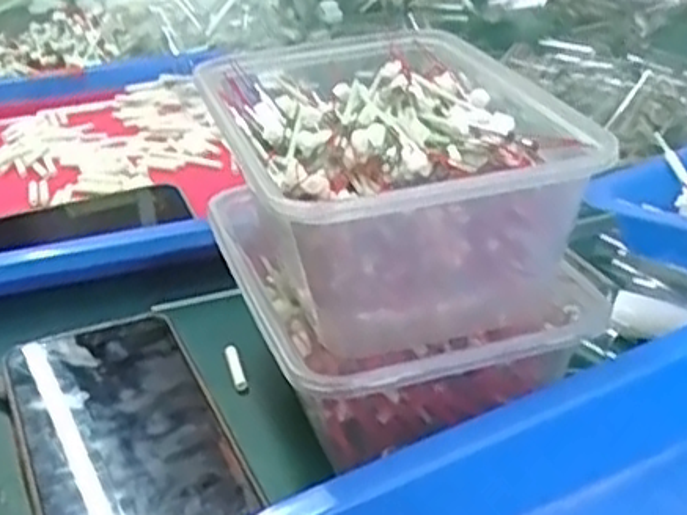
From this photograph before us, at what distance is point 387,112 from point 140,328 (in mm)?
157

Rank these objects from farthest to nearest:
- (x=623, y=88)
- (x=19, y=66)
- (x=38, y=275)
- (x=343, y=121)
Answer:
1. (x=19, y=66)
2. (x=623, y=88)
3. (x=38, y=275)
4. (x=343, y=121)

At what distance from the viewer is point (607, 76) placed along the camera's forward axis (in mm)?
666

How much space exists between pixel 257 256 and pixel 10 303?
161 mm

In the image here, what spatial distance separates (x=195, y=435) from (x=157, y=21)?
619 millimetres

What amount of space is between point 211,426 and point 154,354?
0.06m

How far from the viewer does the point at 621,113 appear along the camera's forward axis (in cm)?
62.5

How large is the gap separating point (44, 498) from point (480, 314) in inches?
6.76

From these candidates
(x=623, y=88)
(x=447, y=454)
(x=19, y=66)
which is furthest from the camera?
(x=19, y=66)

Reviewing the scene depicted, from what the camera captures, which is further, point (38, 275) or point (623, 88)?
point (623, 88)

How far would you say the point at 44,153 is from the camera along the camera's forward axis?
0.67 meters

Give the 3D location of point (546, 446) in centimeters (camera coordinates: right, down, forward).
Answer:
(7.0, 6.5, 33.4)

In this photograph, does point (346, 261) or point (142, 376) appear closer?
point (346, 261)

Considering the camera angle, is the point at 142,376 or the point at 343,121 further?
the point at 142,376

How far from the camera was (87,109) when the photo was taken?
741mm

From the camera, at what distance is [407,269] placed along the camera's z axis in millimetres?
350

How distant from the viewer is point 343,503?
0.31m

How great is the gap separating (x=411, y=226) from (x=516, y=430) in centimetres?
7.9

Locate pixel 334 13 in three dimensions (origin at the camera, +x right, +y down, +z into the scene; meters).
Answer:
(-0.009, -0.245, 0.972)

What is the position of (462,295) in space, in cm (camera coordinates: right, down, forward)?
(4.4, 1.4, 35.5)

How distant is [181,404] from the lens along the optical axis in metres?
0.39

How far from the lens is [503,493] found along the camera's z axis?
33.2 centimetres

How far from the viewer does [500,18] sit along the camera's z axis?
0.94 metres
